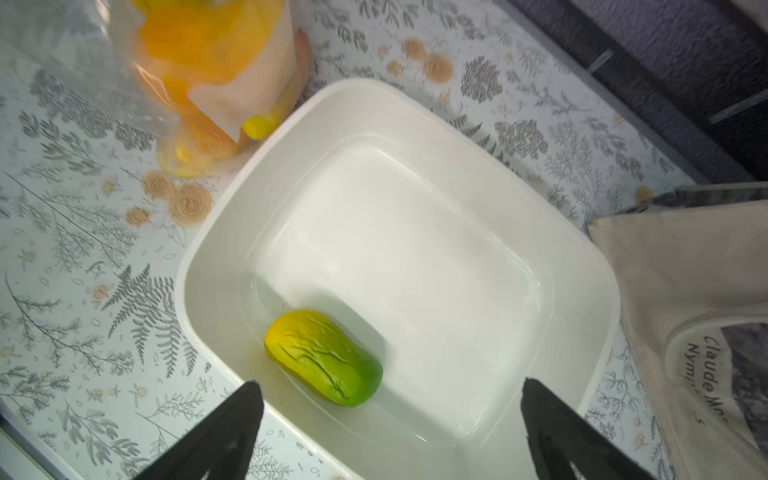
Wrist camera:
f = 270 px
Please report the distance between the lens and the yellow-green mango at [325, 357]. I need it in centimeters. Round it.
Around 25 cm.

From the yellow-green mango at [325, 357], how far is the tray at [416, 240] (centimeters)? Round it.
approx 16 cm

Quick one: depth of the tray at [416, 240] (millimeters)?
Somewhere near 327 mm.

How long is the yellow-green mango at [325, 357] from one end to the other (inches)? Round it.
5 in.

